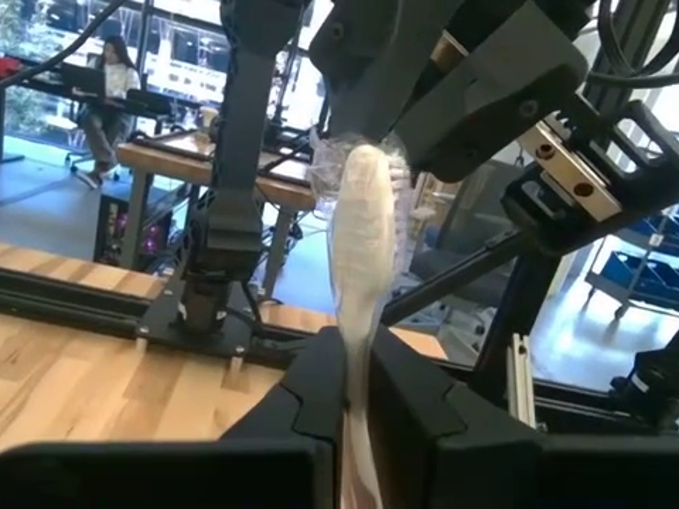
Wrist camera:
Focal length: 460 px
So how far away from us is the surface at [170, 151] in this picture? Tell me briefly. From the lens, the surface at [170, 151] is about 68.8 in away.
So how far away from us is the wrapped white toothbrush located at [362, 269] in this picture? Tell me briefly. From the lens, the wrapped white toothbrush located at [362, 269] is about 3.7 in away.
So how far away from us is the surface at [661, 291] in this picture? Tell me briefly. From the lens, the surface at [661, 291] is about 156.2 in away.
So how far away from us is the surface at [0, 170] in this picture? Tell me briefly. From the lens, the surface at [0, 170] is about 141.7 in away.
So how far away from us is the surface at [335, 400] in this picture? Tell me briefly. From the lens, the surface at [335, 400] is about 2.7 in away.
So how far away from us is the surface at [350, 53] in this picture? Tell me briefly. From the lens, the surface at [350, 53] is about 5.9 in away.
